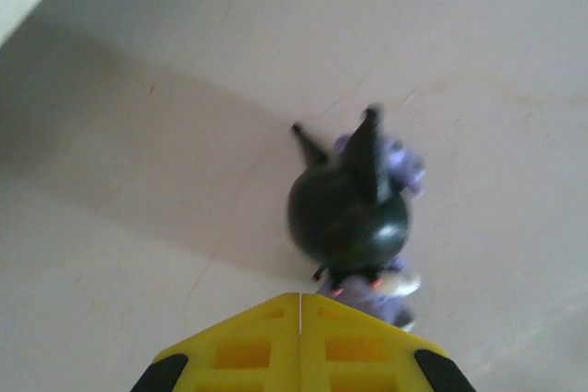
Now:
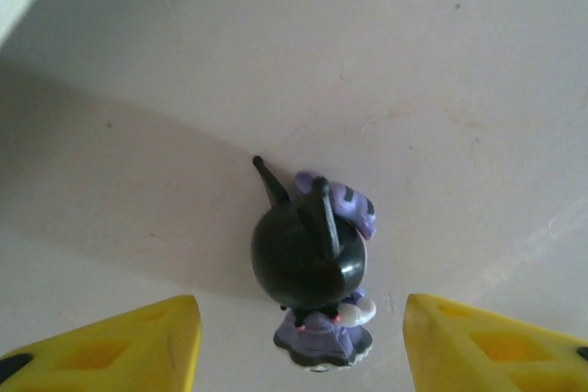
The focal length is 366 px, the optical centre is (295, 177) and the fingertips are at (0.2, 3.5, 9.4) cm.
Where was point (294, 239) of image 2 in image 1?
[334, 191]
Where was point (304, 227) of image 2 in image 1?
[345, 176]
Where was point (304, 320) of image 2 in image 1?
[341, 283]
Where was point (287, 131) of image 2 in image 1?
[328, 99]
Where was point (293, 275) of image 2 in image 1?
[332, 226]
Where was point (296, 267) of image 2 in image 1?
[335, 220]
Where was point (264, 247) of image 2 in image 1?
[301, 203]
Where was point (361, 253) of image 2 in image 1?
[405, 213]
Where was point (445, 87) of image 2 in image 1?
[495, 61]
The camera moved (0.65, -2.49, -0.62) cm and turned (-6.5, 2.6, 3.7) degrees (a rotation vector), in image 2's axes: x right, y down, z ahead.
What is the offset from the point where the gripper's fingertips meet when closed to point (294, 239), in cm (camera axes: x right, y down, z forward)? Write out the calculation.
Match in image 1: (334, 191)
Lens distortion: small
With the camera's turn undone = (334, 191) rotated by (6.5, -2.6, -3.7) degrees = (317, 147)
Shift in y = 147 − 239 = -92 px
Pixels from centre = 147 − 177 = -30 px
Depth = (focal length × move down − pixels from centre × move ahead) ÷ shift = (366 × (-2.49) − (-30) × (-0.62)) ÷ (-92) = (-911.34 − 18.6) ÷ (-92) = -929.94 ÷ (-92) = 10.1 cm
Right of the camera = (x − centre x) × depth ÷ focal length = (294 − 295) × 10.1 ÷ 366 = 0.0 cm
Down from the camera = (y − centre y) × depth ÷ focal length = (239 − 177) × 10.1 ÷ 366 = 1.7 cm
Offset = (right, down, depth) − fingertips = (0.0, 1.7, 10.1) − (0.2, 3.5, 9.4) = (-0.2, -1.8, 0.7) cm
Is that point where the fingertips would close? maybe
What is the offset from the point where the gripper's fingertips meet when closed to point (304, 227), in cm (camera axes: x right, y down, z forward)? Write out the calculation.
Match in image 1: (345, 176)
Lens distortion: small
With the camera's turn undone = (345, 176) rotated by (6.5, -2.6, -3.7) degrees = (327, 132)
Shift in y = 132 − 227 = -95 px
Pixels from centre = 132 − 177 = -45 px
Depth = (focal length × move down − pixels from centre × move ahead) ÷ shift = (366 × (-2.49) − (-45) × (-0.62)) ÷ (-95) = (-911.34 − 27.9) ÷ (-95) = -939.24 ÷ (-95) = 9.9 cm
Right of the camera = (x − centre x) × depth ÷ focal length = (304 − 295) × 9.9 ÷ 366 = 0.2 cm
Down from the camera = (y − centre y) × depth ÷ focal length = (227 − 177) × 9.9 ÷ 366 = 1.4 cm
Offset = (right, down, depth) − fingertips = (0.2, 1.4, 9.9) − (0.2, 3.5, 9.4) = (0.0, -2.1, 0.5) cm
Is that point where the fingertips would close? maybe
